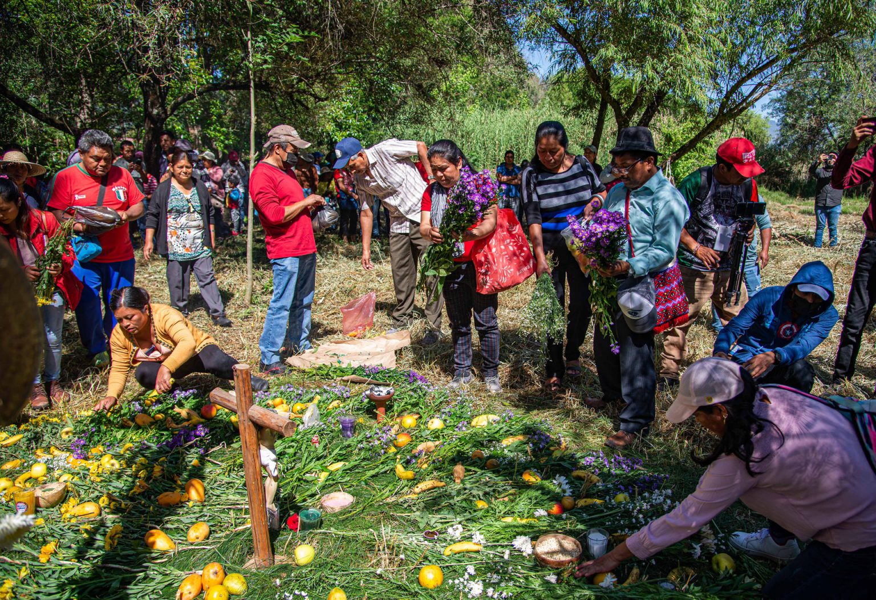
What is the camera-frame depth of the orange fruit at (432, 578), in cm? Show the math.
Opposite edges: (418, 576), (443, 576)
Actual size parallel to the image plane ≈ 12.7 cm
Size in pixels = 443 - 418 = 25 px
Focal length ≈ 560 px
Depth = focal length × actual size / size in pixels = 560 × 12.7 / 25 = 284.5 cm
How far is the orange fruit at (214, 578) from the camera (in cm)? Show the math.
Opposite edges: (207, 564), (207, 590)
Actual size parallel to the image plane ≈ 13.4 cm
Size in pixels = 590 - 564 = 26 px
Depth = focal length × actual size / size in pixels = 560 × 13.4 / 26 = 288.6 cm
